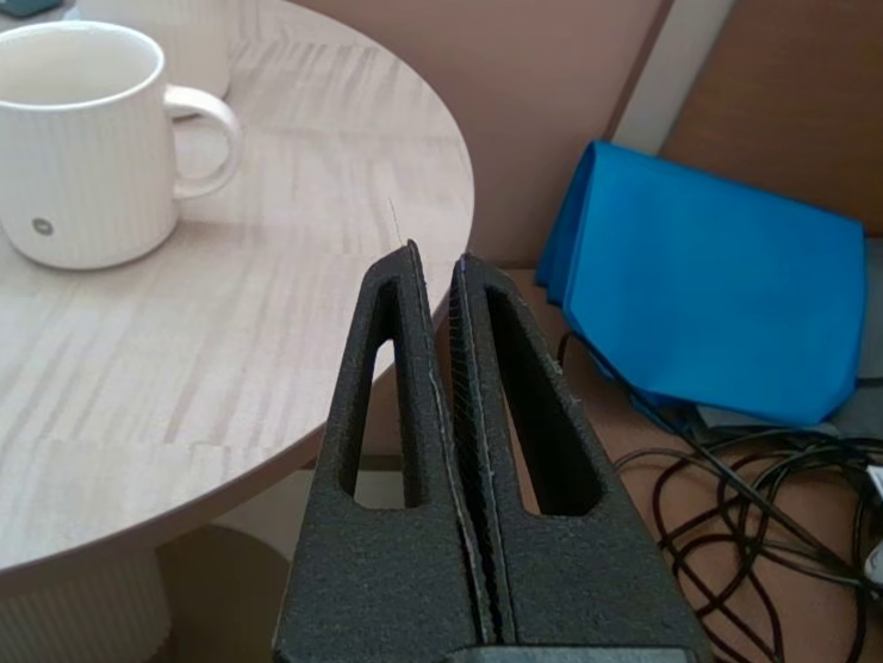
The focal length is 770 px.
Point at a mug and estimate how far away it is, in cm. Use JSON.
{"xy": [39, 64], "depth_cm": 38.0}
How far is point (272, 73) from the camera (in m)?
0.553
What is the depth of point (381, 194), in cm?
45.1
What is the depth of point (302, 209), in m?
0.440
